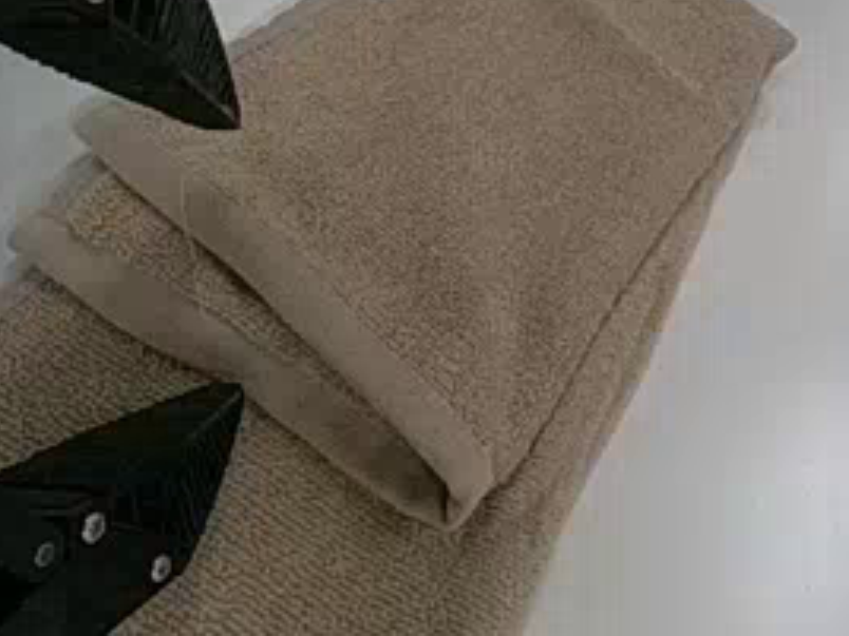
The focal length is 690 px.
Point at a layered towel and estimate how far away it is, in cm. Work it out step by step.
Pixel: (397, 257)
Opposite edges: (119, 104), (616, 415)
Size in pixels = √((616 - 119)² + (415 - 104)²) = 586 px
Real size ≈ 19.6 cm
Distance from the camera = focal length × real size / size in pixels = 690 × 19.6 / 586 = 23.1 cm
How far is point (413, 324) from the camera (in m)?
0.23
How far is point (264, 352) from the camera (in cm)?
20.7
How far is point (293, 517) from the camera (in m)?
0.19
